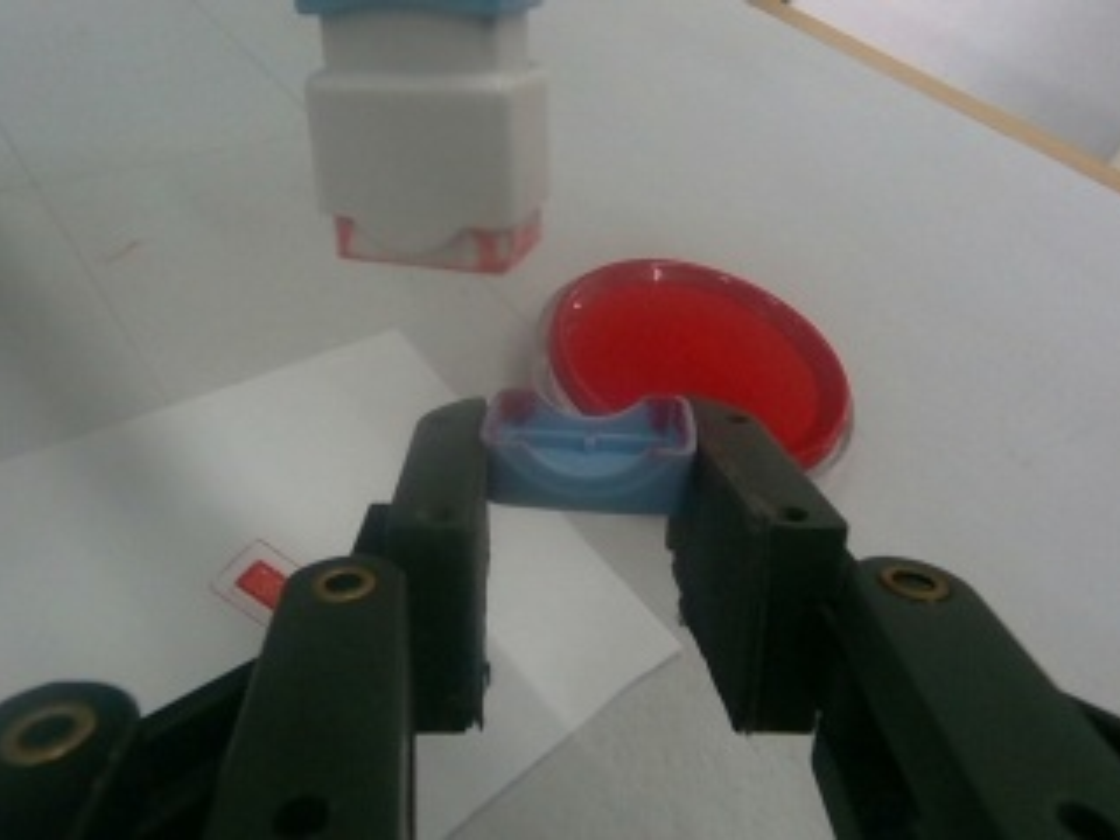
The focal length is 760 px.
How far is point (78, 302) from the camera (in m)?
0.184
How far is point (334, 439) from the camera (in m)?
0.169
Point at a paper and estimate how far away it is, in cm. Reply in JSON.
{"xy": [12, 579], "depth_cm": 13.5}
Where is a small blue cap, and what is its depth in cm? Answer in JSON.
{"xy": [572, 463], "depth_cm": 8.1}
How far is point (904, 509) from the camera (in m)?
0.183
